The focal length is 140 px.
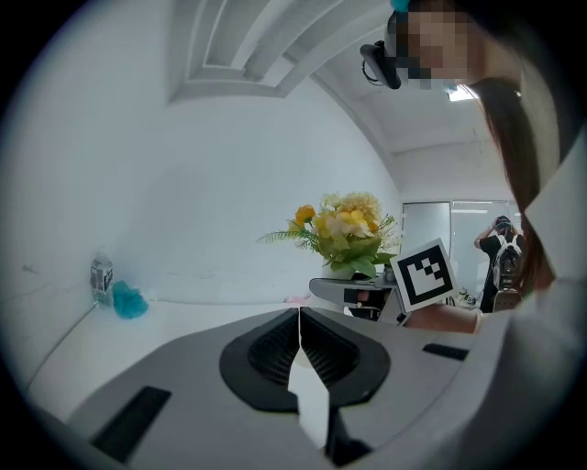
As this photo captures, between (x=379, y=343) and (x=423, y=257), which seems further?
(x=423, y=257)

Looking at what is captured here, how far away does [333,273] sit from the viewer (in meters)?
0.20

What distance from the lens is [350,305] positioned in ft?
0.53

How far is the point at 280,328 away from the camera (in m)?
0.08

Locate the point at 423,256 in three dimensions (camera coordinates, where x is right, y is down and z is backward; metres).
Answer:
(0.144, 0.024, -0.121)

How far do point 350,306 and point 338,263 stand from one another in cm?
6.1

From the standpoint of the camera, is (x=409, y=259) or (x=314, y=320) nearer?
(x=314, y=320)

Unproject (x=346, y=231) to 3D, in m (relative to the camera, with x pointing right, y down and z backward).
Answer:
(0.073, -0.005, -0.188)

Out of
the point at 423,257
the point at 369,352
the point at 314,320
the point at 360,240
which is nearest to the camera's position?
the point at 369,352

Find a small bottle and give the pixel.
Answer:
[102, 274]

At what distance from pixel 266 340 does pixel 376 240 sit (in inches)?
7.31

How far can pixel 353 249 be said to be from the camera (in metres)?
0.19

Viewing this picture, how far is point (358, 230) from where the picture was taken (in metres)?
0.18

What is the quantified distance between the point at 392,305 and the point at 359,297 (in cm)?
4.2

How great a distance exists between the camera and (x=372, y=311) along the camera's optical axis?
154 millimetres

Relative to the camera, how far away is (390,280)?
0.503 feet

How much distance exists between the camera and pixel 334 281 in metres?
0.19
